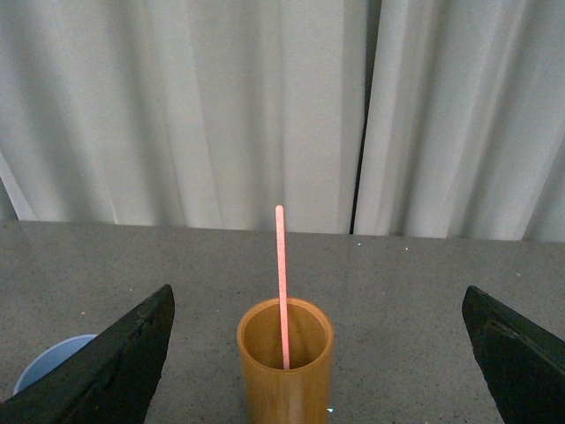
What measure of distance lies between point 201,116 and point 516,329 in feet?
1.739

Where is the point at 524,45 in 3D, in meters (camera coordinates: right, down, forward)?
(0.350, -0.248, 0.505)

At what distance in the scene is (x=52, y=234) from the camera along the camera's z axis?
0.651m

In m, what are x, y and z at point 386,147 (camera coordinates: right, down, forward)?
(0.162, -0.110, 0.553)

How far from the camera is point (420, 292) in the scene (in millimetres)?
511

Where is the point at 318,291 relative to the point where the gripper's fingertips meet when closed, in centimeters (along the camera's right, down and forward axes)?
(4.3, 8.8, 41.5)

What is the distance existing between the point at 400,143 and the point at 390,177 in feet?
0.193

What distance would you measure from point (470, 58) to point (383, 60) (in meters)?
0.123

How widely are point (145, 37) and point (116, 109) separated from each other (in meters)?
0.121

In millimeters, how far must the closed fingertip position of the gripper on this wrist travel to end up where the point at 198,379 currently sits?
349

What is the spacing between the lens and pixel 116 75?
539mm

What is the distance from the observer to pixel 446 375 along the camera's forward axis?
1.293 ft

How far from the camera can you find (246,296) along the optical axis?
50.7 cm

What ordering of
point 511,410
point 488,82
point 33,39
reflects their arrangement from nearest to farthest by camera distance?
point 511,410
point 488,82
point 33,39

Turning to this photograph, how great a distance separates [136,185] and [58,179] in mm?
159

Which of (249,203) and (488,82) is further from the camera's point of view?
(249,203)

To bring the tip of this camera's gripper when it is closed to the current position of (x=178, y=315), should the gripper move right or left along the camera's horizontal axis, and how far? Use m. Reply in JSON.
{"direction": "left", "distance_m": 0.150}

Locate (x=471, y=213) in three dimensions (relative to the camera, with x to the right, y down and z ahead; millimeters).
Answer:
(355, -6, 658)

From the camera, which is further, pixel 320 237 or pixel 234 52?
pixel 320 237

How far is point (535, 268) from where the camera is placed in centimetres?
56.1

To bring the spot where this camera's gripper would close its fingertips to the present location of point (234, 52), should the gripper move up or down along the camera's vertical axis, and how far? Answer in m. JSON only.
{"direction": "up", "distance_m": 0.262}

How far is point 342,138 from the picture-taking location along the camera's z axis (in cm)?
55.4

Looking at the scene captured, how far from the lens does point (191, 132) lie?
567 mm

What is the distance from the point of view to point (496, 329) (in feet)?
0.278

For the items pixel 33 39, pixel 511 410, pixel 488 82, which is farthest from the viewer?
pixel 33 39

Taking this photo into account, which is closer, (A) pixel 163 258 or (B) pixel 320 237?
(A) pixel 163 258
